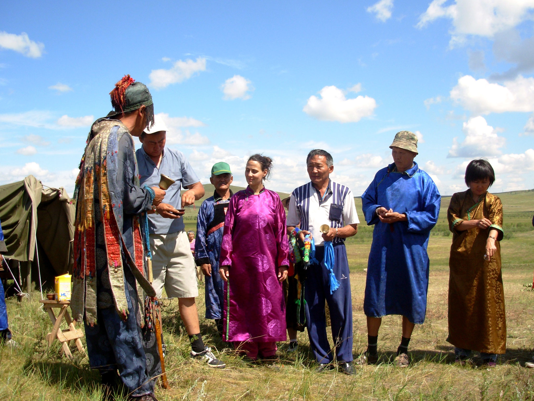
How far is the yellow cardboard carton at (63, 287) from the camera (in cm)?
397.5
